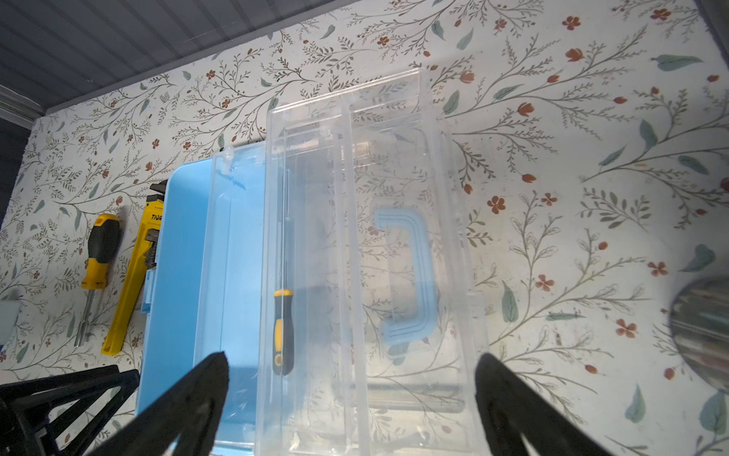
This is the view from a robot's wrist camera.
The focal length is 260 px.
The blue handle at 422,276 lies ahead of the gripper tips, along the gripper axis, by 151 millimeters.
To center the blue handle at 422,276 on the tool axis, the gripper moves 76 millimeters to the right and 78 millimeters down.
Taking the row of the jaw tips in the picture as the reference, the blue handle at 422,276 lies above it.
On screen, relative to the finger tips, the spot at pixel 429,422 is lower.
